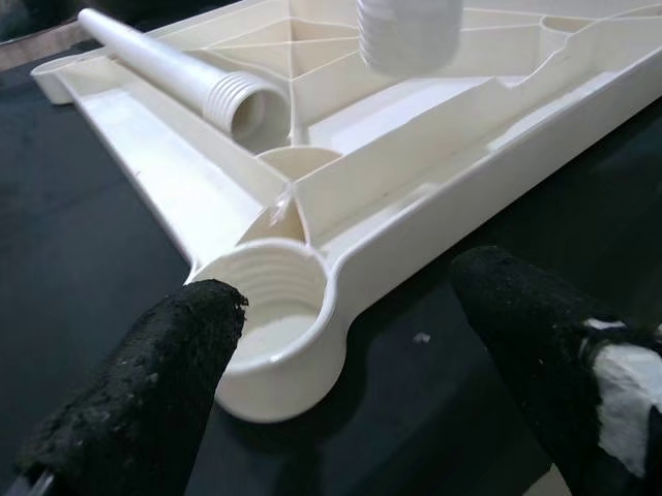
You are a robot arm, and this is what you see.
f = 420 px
depth reading for pixel (489, 91)	0.219 m
depth reading for pixel (497, 350)	0.085 m
depth reading for pixel (260, 427)	0.142 m
depth reading for pixel (284, 153)	0.207 m
